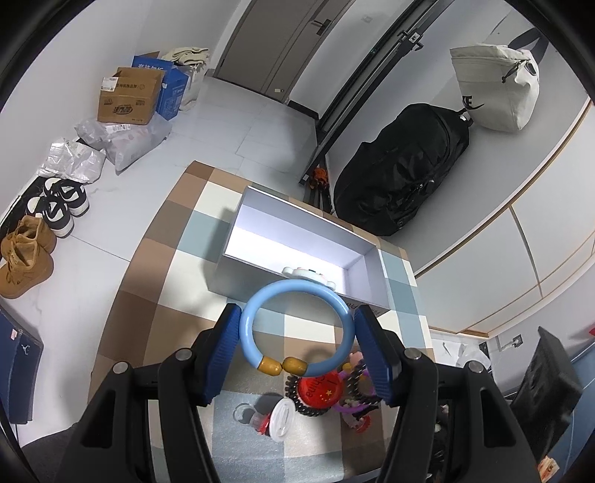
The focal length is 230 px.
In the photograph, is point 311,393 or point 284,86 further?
point 284,86

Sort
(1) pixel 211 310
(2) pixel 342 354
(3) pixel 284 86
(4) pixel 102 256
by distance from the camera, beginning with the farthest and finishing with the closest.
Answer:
(3) pixel 284 86
(4) pixel 102 256
(1) pixel 211 310
(2) pixel 342 354

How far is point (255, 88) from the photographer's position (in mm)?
1904

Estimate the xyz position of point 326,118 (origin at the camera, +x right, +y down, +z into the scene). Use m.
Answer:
(0.287, -1.300, 1.917)

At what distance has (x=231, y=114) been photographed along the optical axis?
1.36 m

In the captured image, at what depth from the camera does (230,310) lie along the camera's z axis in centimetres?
10.5

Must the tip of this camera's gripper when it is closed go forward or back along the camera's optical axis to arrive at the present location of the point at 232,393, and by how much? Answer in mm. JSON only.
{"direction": "forward", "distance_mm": 32}

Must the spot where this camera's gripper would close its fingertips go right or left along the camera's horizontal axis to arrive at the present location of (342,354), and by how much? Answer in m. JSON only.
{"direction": "right", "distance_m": 0.023}

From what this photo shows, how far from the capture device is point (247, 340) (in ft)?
0.33

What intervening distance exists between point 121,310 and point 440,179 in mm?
647

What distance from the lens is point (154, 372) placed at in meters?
0.06

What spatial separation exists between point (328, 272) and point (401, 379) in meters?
0.24

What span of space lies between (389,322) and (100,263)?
739 millimetres

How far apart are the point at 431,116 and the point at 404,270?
39.4 centimetres

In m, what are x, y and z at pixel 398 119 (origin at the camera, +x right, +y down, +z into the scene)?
(0.287, -0.381, 0.522)

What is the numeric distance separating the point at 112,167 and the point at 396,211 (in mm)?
1048

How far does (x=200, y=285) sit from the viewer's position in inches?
8.12

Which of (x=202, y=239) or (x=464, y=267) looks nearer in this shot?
(x=202, y=239)

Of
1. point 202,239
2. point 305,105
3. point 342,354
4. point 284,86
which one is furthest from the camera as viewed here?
point 305,105

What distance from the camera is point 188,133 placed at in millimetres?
1018

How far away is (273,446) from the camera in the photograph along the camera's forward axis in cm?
14.5

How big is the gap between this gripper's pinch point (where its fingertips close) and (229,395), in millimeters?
106

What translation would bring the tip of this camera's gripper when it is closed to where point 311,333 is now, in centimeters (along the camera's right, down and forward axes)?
(1.6, 5.2, 10.8)

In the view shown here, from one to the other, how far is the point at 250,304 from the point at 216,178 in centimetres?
25.3

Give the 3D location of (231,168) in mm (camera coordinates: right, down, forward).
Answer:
(-312, -405, 1014)

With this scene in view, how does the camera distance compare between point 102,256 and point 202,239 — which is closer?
point 202,239

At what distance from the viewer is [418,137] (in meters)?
0.45
